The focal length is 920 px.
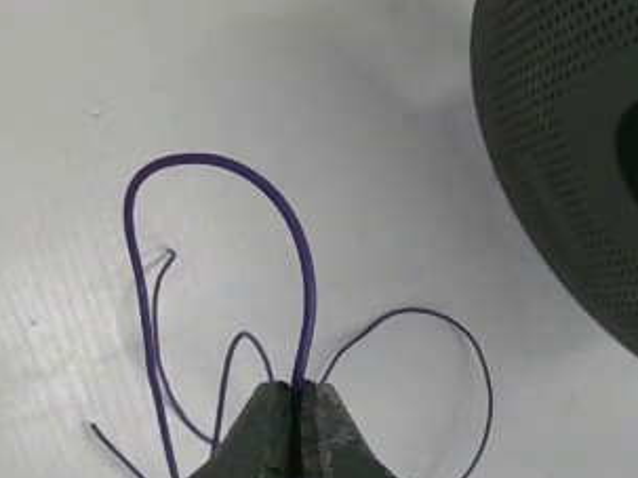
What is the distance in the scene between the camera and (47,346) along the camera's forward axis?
0.335 m

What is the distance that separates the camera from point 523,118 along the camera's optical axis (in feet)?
1.126

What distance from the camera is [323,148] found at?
395 mm

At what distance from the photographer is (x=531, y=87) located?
331 millimetres

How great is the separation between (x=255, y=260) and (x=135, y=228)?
51mm

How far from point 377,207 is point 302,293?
0.053 metres

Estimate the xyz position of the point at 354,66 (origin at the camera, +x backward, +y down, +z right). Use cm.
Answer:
(-40.7, -7.5, 1.6)

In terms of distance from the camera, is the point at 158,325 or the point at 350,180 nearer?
the point at 158,325

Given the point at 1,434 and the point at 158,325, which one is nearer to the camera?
the point at 1,434

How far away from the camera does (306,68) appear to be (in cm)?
39.6

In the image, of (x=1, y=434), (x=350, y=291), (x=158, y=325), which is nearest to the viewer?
(x=1, y=434)

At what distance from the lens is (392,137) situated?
410mm

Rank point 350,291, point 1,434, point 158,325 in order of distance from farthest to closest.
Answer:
point 350,291 → point 158,325 → point 1,434

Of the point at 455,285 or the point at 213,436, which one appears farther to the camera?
the point at 455,285

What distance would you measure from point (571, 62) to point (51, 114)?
0.621ft

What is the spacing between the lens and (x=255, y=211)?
0.378 meters

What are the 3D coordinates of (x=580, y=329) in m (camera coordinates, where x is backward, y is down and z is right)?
(-0.444, 0.044, 0.127)

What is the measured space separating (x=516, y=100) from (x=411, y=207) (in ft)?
0.278

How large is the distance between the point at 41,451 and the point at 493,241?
8.70 inches

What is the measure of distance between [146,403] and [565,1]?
20.8cm

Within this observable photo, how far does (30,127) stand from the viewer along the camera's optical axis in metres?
0.343

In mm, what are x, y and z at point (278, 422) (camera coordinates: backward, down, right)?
(-119, 24, -5)

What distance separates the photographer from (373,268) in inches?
15.66
